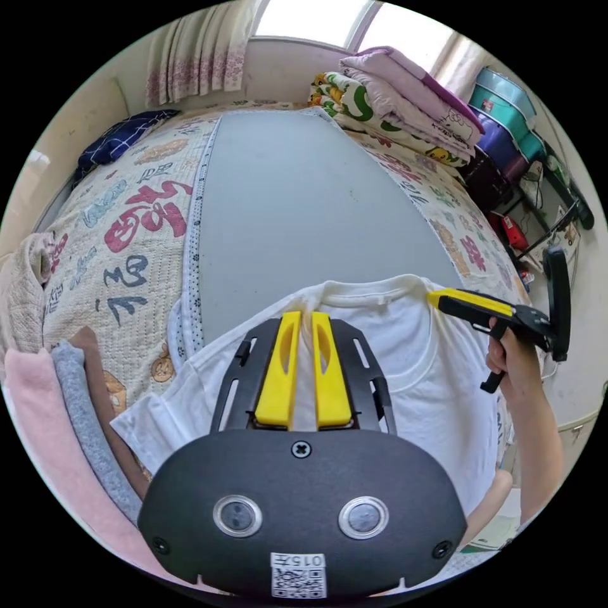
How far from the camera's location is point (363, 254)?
25.2cm

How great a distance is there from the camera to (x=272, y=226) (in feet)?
0.777

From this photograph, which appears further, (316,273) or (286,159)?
(286,159)

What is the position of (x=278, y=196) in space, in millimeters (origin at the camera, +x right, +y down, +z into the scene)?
(-44, -191, 263)

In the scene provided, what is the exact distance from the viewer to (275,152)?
0.325 metres

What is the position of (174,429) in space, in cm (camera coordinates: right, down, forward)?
(-14.8, 13.4, 14.1)

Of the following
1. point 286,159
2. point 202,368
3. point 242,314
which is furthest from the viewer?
point 286,159

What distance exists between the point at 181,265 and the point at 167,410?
7.56 inches

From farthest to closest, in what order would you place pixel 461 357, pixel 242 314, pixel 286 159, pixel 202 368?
pixel 286 159, pixel 461 357, pixel 242 314, pixel 202 368

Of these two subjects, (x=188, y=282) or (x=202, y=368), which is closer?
(x=202, y=368)

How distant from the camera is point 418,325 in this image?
0.228 m

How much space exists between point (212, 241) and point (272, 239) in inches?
3.26

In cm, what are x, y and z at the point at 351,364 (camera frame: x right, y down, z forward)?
(2.2, 2.6, 8.2)

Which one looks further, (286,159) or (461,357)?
(286,159)

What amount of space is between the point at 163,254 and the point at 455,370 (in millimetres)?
484

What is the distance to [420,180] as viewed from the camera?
47.8 cm

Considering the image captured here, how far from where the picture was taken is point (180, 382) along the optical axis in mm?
159

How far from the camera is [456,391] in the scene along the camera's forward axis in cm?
20.4

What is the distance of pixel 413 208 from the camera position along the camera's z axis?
0.352 m

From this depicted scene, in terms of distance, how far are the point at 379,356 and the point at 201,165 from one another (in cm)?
50.1

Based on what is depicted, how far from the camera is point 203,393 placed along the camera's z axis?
0.501ft

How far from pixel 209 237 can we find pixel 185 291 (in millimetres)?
82

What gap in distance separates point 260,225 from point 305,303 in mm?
138
